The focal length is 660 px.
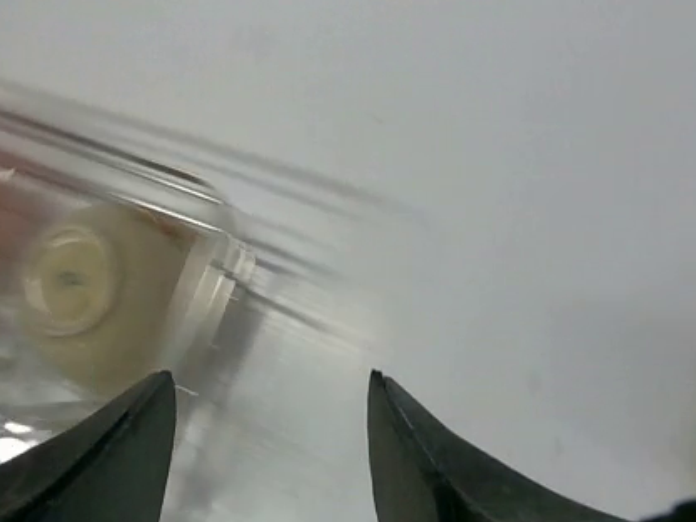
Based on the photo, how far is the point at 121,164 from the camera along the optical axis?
1.466 feet

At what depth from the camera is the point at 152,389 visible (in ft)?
0.422

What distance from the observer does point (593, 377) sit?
1.154 ft

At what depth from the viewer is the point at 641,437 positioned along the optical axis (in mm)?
339

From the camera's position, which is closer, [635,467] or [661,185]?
[635,467]

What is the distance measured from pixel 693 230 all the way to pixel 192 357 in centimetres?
28.7

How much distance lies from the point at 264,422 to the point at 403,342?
9.4 centimetres

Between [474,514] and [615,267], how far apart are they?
0.321m

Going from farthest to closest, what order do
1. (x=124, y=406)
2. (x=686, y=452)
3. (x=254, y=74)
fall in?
(x=254, y=74), (x=686, y=452), (x=124, y=406)

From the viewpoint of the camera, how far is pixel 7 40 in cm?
49.8

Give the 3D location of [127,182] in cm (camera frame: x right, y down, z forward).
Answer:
(-15.0, -5.3, 44.1)

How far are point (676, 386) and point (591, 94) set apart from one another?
169 millimetres

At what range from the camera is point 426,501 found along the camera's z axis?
0.262 feet

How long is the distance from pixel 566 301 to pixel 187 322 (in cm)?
21.0

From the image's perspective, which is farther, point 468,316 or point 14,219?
point 14,219

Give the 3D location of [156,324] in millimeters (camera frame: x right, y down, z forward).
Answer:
(-101, 33, 336)

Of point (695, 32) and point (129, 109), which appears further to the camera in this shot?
point (129, 109)

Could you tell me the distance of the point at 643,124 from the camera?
383 mm

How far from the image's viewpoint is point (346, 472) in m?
0.363

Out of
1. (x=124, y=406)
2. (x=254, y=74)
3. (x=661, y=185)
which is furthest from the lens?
(x=254, y=74)

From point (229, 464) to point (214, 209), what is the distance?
161 millimetres

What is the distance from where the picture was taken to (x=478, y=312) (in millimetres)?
372

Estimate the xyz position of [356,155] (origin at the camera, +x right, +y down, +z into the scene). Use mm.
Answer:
(4, -64, 413)
